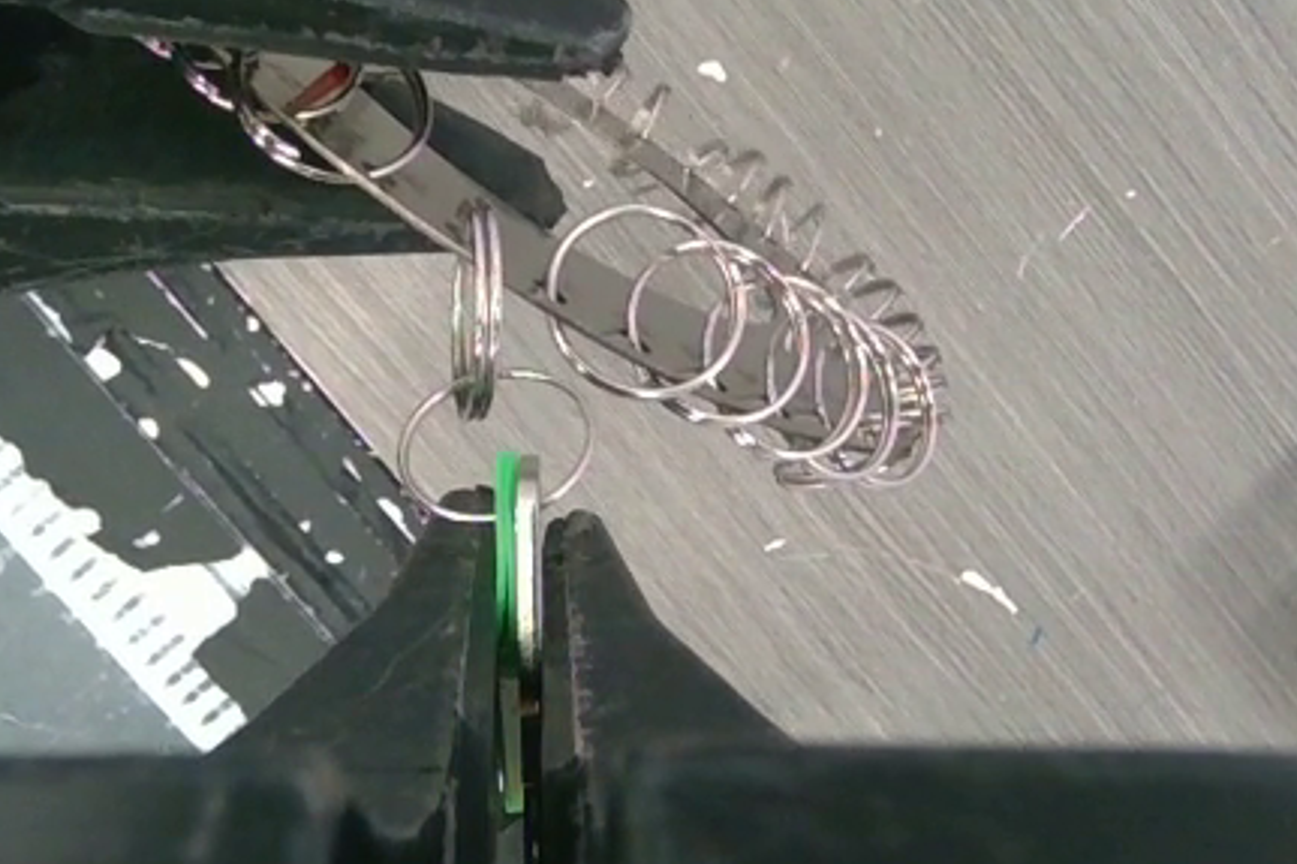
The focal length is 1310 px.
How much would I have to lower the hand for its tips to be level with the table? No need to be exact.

35 centimeters

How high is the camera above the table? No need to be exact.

50 centimeters

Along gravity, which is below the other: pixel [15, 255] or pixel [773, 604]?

Pixel [773, 604]

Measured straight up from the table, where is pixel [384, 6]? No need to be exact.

36 centimeters

